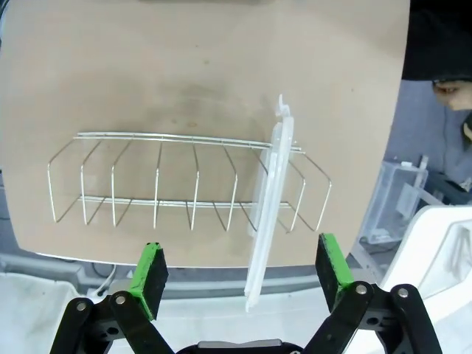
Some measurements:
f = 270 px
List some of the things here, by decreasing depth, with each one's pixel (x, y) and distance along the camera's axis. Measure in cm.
1. clear plastic container: [394, 200], 157.7 cm
2. metal wire rack: [223, 210], 37.9 cm

